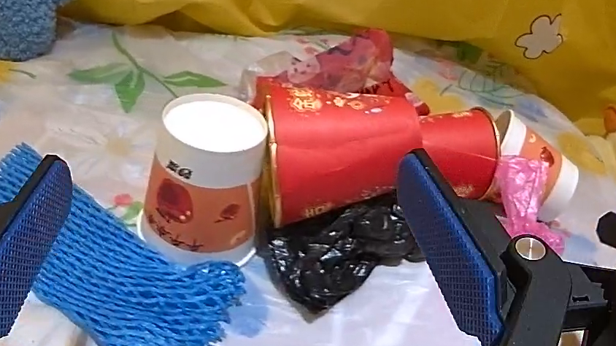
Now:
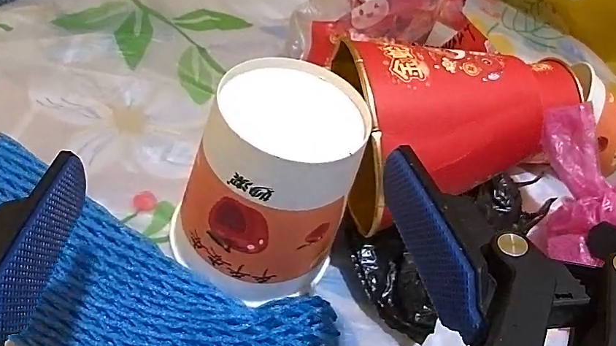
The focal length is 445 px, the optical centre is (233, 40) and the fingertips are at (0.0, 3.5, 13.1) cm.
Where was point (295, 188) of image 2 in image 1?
[208, 171]
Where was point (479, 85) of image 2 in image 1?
[361, 116]
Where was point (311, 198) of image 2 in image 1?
[220, 181]
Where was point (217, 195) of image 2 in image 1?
[161, 179]
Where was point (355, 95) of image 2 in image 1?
[261, 118]
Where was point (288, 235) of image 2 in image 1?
[206, 208]
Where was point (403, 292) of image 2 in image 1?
[306, 275]
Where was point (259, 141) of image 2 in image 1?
[185, 139]
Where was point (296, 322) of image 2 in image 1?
[211, 275]
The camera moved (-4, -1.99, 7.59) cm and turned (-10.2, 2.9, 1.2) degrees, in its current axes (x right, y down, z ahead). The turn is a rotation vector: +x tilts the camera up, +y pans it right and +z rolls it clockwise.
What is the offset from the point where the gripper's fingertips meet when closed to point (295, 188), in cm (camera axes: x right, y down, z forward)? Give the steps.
Same point in image 1: (208, 171)
Lens distortion: small
Without the rotation = (208, 171) rotated by (10.2, -2.9, -1.2) degrees = (188, 89)
Disparity in x = 188 - 295 = -107 px
Pixels from centre = 188 - 233 = -45 px
Depth = (focal length * move right - pixels from centre * move ahead) / disparity = (445 * (-4) - (-45) * 7.59) / (-107) = (-1780 - (-341.55)) / (-107) = -1438.45 / (-107) = 13.4 cm
Right of the camera ≈ 2.0 cm
Down from the camera ≈ 4.7 cm
From the fingertips = (right, down, depth) - fingertips = (2.0, 4.7, 13.4) - (0.0, 3.5, 13.1) = (2.0, 1.2, 0.3) cm
Between the fingers? maybe
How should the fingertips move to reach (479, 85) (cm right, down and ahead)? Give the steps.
Same point in image 1: (361, 116)
Lens distortion: too large to triangulate
Estimated depth ≈ 15.3 cm
Right of the camera ≈ 9.5 cm
Down from the camera ≈ 1.7 cm
From the fingertips = (right, down, depth) - fingertips = (9.5, 1.7, 15.3) - (0.0, 3.5, 13.1) = (9.5, -1.8, 2.2) cm
Between the fingers? no
